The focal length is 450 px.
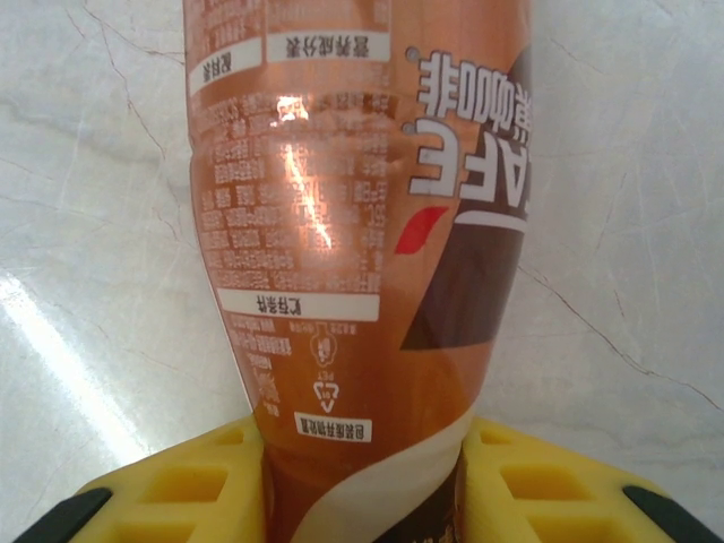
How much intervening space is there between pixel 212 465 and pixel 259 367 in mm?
18

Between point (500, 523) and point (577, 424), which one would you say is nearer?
point (500, 523)

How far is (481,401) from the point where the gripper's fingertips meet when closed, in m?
0.033

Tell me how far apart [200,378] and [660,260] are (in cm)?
11.9

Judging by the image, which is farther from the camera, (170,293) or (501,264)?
(170,293)

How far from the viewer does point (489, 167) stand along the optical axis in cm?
6.4

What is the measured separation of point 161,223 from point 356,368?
6.8 cm

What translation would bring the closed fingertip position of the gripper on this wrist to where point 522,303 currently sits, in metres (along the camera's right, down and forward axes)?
(0.040, -0.027, 0.017)

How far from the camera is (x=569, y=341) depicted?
4.35 inches

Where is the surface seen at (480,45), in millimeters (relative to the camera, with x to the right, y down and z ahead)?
(17, -32, 61)

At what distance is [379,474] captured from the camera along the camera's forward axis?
0.218 feet

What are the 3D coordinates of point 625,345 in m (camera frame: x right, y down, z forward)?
(0.068, 0.018, 0.111)

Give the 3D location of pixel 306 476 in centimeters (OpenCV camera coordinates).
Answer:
(-0.8, 3.2, 6.9)

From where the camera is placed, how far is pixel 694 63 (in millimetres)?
119

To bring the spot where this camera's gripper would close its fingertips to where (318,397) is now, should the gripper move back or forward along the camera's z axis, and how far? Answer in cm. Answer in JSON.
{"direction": "back", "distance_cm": 2.9}

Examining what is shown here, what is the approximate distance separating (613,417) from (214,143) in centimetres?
11.1

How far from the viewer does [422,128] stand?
0.059m

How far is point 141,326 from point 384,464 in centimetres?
6.8

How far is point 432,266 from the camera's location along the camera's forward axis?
0.061 m

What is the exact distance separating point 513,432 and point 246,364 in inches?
1.90

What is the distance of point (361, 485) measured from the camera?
6.7 cm

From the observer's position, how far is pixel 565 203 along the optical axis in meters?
0.113

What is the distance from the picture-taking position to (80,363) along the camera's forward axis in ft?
0.333

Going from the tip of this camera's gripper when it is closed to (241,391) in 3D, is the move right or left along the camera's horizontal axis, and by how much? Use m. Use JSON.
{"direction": "left", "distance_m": 0.028}
